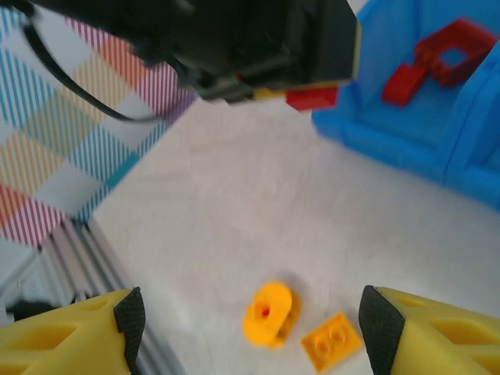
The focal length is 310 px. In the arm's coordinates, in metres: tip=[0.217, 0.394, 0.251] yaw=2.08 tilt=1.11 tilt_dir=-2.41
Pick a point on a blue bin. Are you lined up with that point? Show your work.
Blue bin: at (387, 137)
Going straight down, the gripper lands at: (361, 366)
Error right in the picture: about 0.075 m
Error up in the picture: about 0.193 m
Picture right, in the arm's axes = (cos(yaw), sin(yaw)) = (cos(2.08), sin(2.08)) = (-0.487, 0.873)
Picture up, in the arm's axes = (-sin(yaw), cos(yaw)) = (-0.873, -0.487)
Move = error right * picture right + error up * picture up = 0.075 * (-0.487, 0.873) + 0.193 * (-0.873, -0.487) = (-0.205, -0.029) m
New position = tip + move = (0.217, 0.394) + (-0.205, -0.029) = (0.012, 0.365) m
Length of the move = sqrt((-0.205)^2 + (-0.029)^2) = 0.207 m
Lined up (within 0.02 m)? 0.207 >= 0.02, so no
